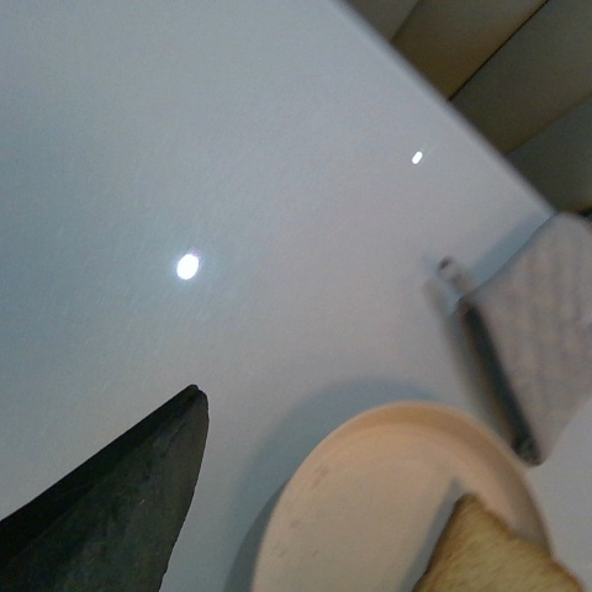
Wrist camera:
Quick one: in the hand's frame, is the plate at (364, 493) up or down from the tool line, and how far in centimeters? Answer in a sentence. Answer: That's 19.0cm down, gripper frame.
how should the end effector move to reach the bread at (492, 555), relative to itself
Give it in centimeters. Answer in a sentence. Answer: Shift 7.5cm to the right, 23.1cm down and 11.5cm forward.
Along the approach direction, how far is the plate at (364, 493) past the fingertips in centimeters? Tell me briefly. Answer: Around 13.1cm forward.
